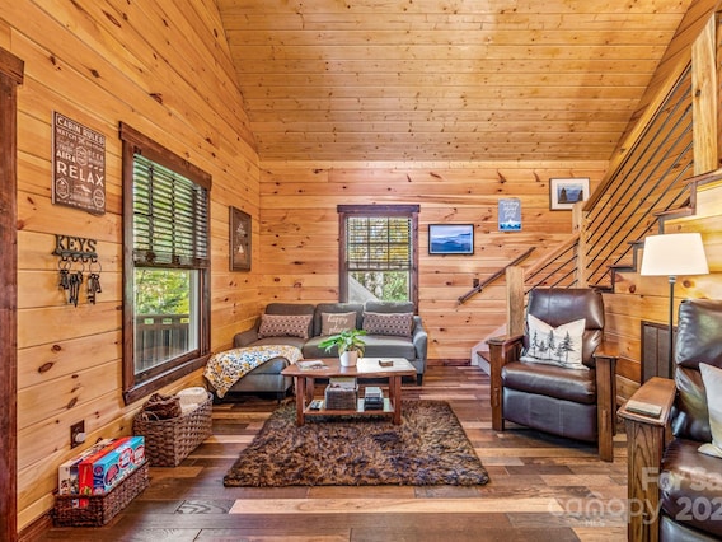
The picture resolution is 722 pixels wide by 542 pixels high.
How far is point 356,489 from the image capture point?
208 centimetres

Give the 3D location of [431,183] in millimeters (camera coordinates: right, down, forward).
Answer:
(985, -1211, 5076)

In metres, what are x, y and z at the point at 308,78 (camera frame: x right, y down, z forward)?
(-0.58, -2.15, 4.09)

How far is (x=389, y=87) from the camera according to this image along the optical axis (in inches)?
164

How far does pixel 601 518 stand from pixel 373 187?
4.19 m

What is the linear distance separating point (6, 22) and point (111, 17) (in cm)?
78

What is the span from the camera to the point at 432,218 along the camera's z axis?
5.06m

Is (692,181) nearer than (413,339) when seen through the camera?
Yes

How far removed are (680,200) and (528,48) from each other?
7.95 ft

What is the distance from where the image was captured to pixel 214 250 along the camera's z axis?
3757 millimetres

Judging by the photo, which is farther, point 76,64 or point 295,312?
point 295,312

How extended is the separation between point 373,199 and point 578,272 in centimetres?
268

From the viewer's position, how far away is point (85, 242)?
207 cm

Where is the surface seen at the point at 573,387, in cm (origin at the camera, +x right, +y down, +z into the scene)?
(145, 79, 247)

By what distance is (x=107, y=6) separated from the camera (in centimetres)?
224

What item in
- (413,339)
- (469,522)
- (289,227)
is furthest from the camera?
(289,227)

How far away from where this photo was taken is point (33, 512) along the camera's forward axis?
1739mm

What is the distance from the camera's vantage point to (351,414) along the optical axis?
289 cm

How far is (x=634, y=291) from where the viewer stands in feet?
9.95

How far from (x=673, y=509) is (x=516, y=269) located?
244cm

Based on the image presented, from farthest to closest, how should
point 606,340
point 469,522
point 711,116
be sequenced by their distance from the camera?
point 606,340 > point 711,116 > point 469,522

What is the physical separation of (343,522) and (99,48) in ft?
9.70
